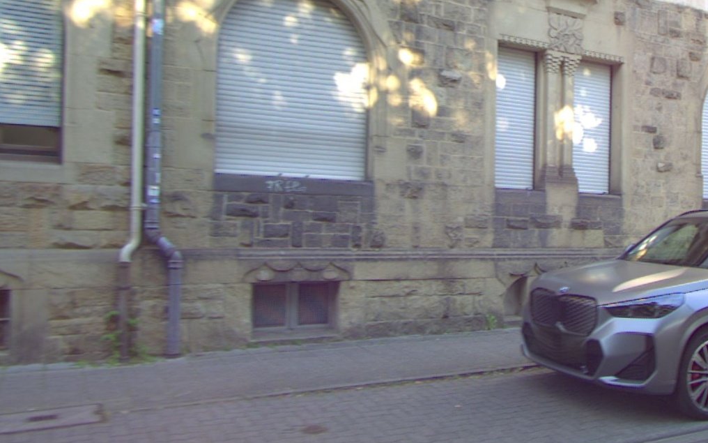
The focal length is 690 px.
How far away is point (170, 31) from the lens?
7.34 m

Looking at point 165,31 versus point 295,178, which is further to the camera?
point 295,178

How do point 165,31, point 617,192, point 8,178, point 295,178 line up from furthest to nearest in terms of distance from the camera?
1. point 617,192
2. point 295,178
3. point 165,31
4. point 8,178

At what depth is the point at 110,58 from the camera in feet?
23.6

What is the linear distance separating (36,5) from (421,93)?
4089mm

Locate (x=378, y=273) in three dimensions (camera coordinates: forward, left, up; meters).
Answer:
(8.18, -0.30, -0.60)

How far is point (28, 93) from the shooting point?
23.4 ft

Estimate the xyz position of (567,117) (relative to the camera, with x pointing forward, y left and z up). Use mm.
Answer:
(9573, -3087, 1450)

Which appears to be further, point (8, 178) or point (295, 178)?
point (295, 178)

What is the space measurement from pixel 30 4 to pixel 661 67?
827 cm

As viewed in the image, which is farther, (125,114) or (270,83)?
(270,83)

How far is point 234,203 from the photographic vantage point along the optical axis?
7.67m

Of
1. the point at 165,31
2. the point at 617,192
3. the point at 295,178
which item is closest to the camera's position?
the point at 165,31

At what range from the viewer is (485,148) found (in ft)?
28.9

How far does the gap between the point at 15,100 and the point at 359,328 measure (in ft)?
13.5

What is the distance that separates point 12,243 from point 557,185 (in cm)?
638

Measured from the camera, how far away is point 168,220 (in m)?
7.41

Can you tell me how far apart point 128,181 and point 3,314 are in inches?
62.1

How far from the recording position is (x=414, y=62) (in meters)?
8.40

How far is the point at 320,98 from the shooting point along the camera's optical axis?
8.22 m

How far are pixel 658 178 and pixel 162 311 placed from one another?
285 inches

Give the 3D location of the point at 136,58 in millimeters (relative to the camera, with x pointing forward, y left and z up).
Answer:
(7324, 2145, 1573)

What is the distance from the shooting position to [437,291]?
8.45 meters
